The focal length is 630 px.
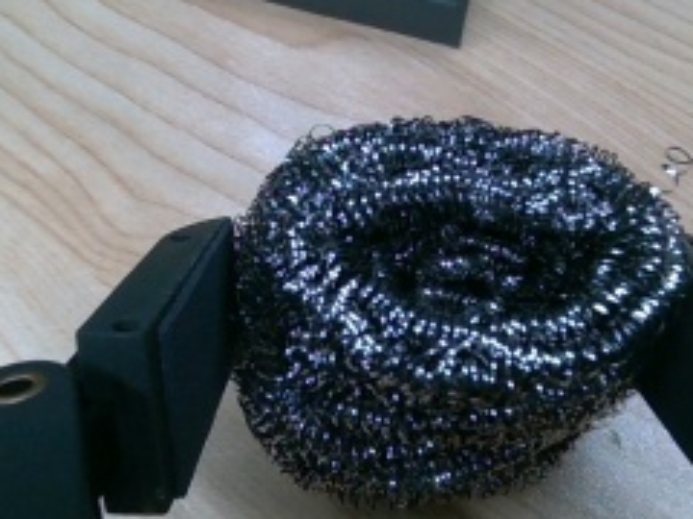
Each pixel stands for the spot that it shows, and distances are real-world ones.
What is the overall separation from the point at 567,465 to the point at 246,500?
0.061 m

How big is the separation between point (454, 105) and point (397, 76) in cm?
1.6

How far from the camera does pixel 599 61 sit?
0.152 m

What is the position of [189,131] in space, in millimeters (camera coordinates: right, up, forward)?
(-37, 30, 147)

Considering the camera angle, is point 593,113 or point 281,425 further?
point 593,113

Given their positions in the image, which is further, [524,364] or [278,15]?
[278,15]

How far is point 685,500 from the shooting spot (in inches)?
4.51

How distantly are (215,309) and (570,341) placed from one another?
0.149ft

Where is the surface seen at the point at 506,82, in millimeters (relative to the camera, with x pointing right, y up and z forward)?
(39, 43, 150)

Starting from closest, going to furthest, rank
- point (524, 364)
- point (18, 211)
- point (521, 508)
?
point (524, 364) → point (521, 508) → point (18, 211)

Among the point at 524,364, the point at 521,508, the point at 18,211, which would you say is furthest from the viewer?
the point at 18,211

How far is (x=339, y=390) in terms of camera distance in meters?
0.077

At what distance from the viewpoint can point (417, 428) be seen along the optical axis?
0.252ft

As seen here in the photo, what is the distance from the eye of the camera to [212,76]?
0.503 feet

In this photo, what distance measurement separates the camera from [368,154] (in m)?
0.086

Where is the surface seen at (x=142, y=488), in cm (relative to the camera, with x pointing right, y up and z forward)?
(-2.3, -2.6, 7.2)

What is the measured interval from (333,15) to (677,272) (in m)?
0.111

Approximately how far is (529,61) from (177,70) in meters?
0.087

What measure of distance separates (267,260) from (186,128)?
79mm

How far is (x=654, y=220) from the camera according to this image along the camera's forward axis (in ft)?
0.264

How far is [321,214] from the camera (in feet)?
0.269

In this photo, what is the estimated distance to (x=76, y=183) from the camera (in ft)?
0.469

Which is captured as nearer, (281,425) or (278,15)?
(281,425)
